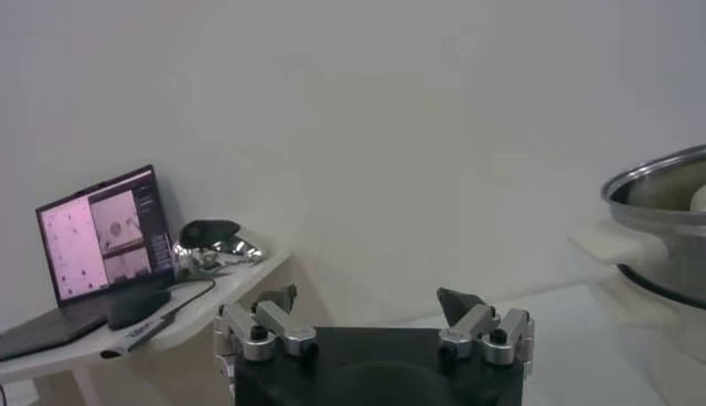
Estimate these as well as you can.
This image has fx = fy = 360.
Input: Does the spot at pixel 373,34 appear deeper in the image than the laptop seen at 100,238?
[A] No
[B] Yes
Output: A
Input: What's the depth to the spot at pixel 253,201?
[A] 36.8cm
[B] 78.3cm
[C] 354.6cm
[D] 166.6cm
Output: B
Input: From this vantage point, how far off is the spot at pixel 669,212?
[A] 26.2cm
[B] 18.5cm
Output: A
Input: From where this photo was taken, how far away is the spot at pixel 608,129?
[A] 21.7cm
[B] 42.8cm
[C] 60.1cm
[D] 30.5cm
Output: C
